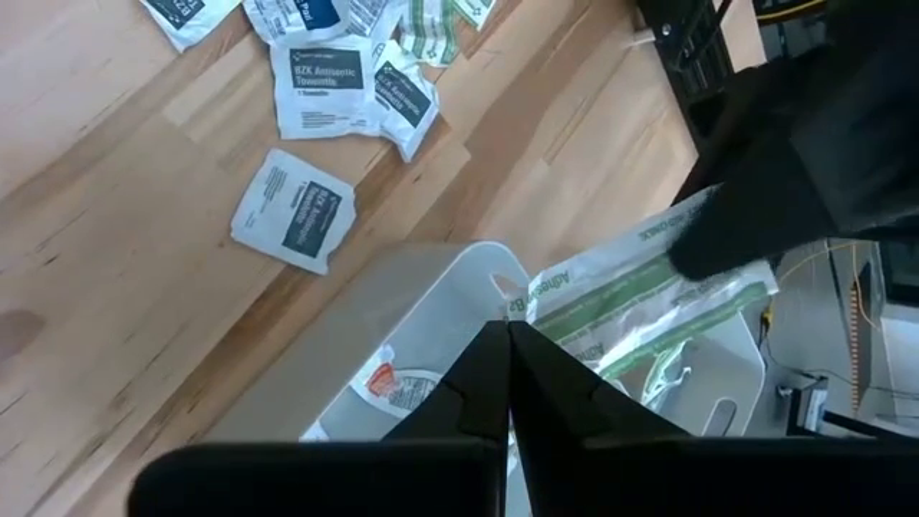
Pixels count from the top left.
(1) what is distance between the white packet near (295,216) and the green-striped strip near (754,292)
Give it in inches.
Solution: I get 8.0 inches.
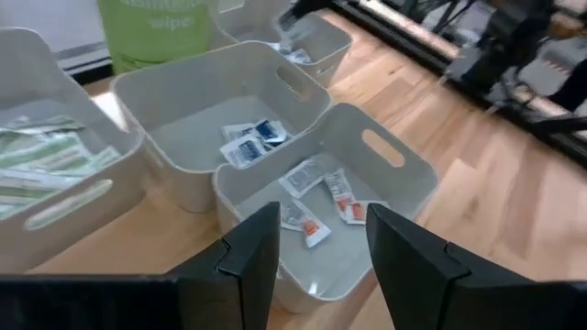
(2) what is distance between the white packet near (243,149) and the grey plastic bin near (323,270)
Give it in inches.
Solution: I get 6.2 inches.
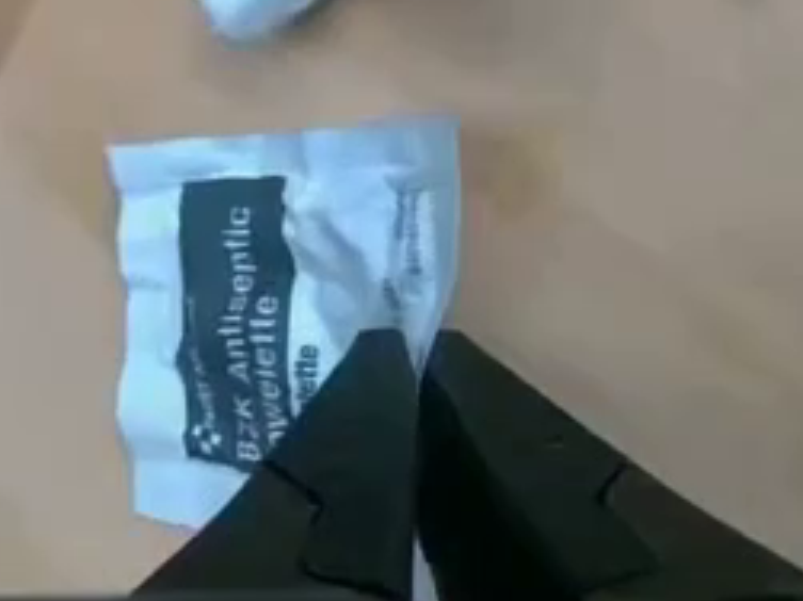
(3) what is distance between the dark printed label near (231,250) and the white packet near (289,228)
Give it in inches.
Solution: I get 0.4 inches.
